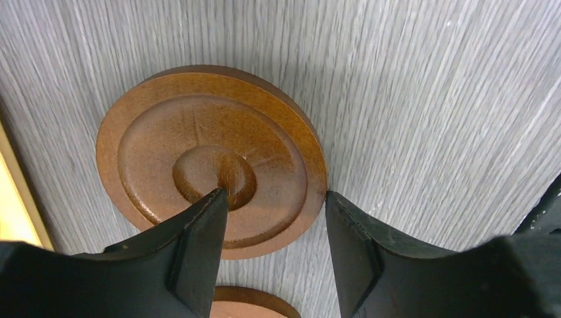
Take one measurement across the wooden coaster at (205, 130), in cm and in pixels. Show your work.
Actual size ≈ 10.4 cm
Edges: (103, 119), (323, 197)
Size in the image = √((323 − 103)² + (197 − 119)²) = 233 px
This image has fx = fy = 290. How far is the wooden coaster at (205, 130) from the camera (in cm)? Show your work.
Distance from the camera = focal length × actual size / size in the image = 290 × 10.4 / 233 = 12.9 cm
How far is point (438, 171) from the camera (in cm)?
14.4
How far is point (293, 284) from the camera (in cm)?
19.9
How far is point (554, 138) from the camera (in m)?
0.13
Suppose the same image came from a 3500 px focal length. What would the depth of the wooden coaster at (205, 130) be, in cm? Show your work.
Distance from the camera = focal length × actual size / size in the image = 3500 × 10.4 / 233 = 156.2 cm
